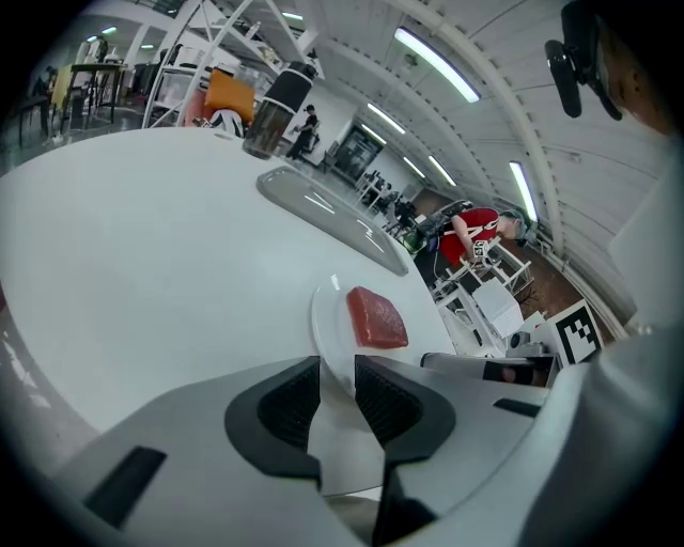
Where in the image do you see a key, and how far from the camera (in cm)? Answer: not visible
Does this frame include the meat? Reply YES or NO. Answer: YES
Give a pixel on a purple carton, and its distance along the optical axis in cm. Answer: can't see any purple carton
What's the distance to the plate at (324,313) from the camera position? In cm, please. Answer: 14 cm
